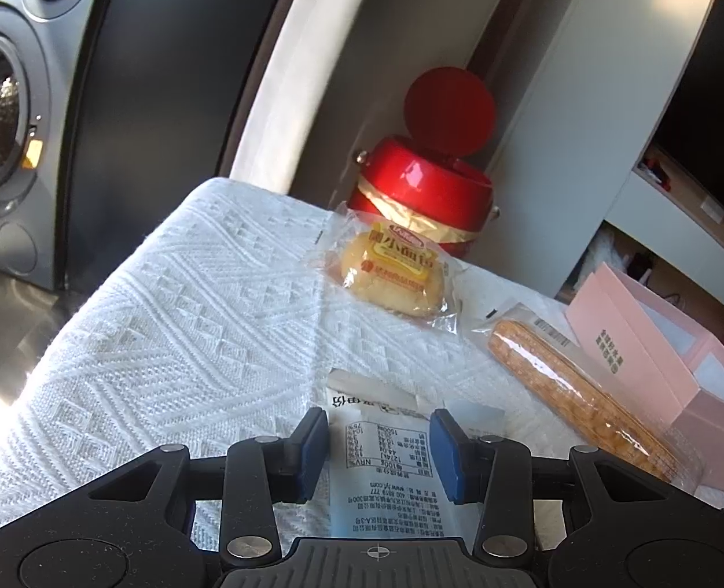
### Estimate how far from the lens pixel (x=193, y=270) is. Answer in mm. Leave out the unit.
230

### Estimate how far from the lens pixel (x=158, y=502) is. Answer in mm. Leave out the unit.
66

### Estimate how far from the lens pixel (x=706, y=274) is. Answer in mm. Leave out the unit.
1380

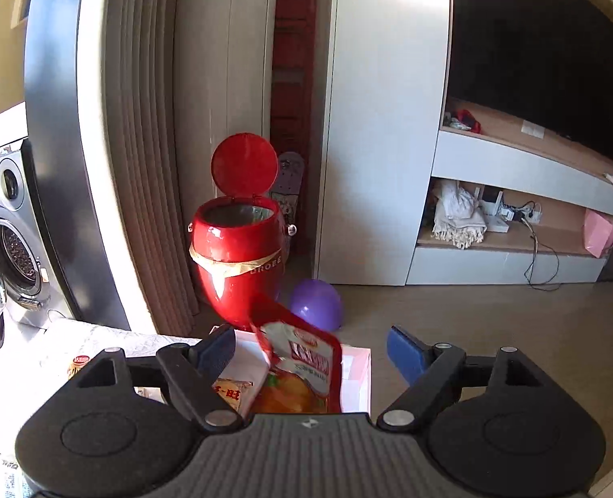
### Estimate how far from the lens pixel (x=392, y=280) is. Answer in mm. Leave out the unit.
1393

### Estimate how far from the lens pixel (x=105, y=71) is. Answer in mm. Leave out the unit.
438

### Estimate how far from the lens pixel (x=153, y=92) is. Answer in mm. Leave out the unit.
674

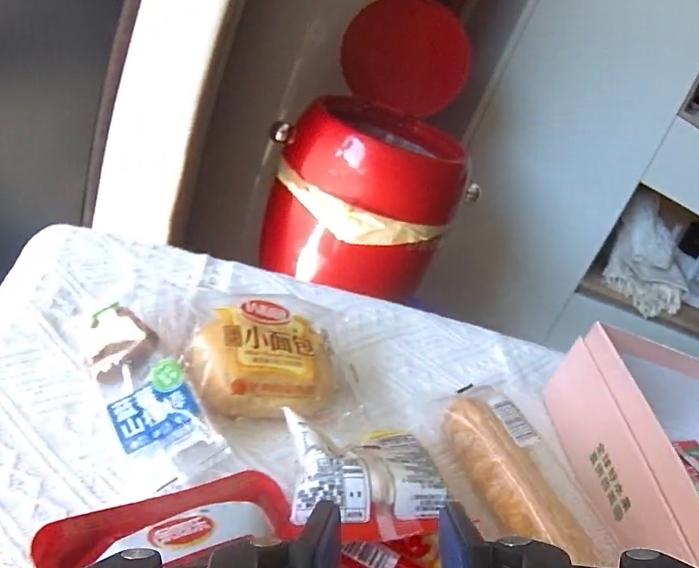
### Estimate how far from the lens pixel (x=264, y=312) is. Answer in mm. Leave out the unit.
282

### Estimate how far from the lens pixel (x=394, y=540) is. Answer in mm. Leave out the unit.
198

### Estimate how far from the lens pixel (x=497, y=394) is. Answer in mm. Leave out the unit.
297

